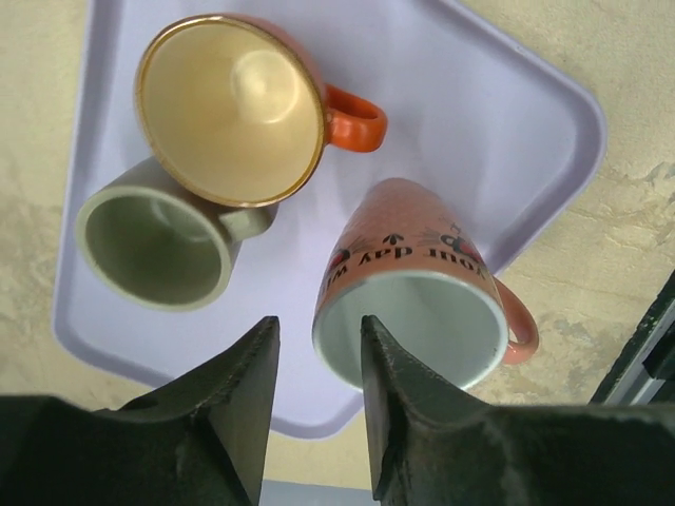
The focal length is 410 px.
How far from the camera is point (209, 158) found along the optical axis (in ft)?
0.50

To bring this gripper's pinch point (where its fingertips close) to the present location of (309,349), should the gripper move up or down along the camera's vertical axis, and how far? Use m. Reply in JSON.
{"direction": "down", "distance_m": 0.039}

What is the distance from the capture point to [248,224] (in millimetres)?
172

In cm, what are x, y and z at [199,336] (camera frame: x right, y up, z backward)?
(-10.0, -5.6, -28.6)

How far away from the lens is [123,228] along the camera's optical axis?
0.641ft

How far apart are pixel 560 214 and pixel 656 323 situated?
0.11 meters

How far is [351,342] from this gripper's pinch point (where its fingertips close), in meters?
0.02

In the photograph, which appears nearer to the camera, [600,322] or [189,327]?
[600,322]

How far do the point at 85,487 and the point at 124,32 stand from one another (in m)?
0.19

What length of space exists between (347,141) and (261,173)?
1.42 inches

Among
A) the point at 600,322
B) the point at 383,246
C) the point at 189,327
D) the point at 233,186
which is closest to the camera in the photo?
the point at 383,246

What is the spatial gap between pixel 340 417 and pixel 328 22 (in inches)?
10.81

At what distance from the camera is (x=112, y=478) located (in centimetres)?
4.5

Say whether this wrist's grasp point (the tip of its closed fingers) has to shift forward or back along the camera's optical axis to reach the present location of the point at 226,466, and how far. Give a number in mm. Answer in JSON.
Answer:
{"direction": "back", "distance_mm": 71}

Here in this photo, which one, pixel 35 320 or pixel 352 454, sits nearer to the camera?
pixel 35 320

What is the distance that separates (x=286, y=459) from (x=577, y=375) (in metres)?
0.26

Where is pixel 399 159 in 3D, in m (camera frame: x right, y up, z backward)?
(0.027, 0.047, -0.198)

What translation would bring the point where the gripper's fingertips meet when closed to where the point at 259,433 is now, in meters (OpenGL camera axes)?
(-0.014, -0.023, 0.038)

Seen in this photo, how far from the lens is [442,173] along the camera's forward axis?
20.0cm

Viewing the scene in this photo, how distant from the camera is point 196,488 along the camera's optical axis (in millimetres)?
62

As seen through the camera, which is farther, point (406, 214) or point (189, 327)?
point (189, 327)

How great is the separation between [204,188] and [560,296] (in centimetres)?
20.9

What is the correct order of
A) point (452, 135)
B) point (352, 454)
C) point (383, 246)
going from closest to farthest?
point (383, 246)
point (452, 135)
point (352, 454)

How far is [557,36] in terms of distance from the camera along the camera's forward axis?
16.4 cm

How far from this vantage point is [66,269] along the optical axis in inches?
9.82

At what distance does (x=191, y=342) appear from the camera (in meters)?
0.29

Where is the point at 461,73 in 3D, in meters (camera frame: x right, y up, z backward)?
(0.050, 0.078, -0.173)
